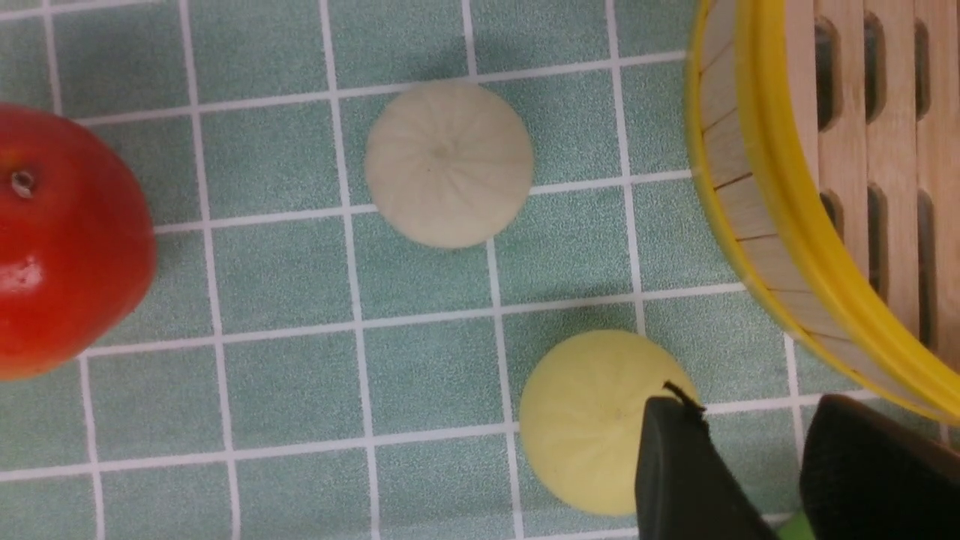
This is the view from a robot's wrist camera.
Tell me if the beige-white bun at (448, 163) would slide into a 20 millimetres opening without touching the sides. True or false?
false
Estimate how far from the lens the pale yellow bun at (592, 420) is.
187 millimetres
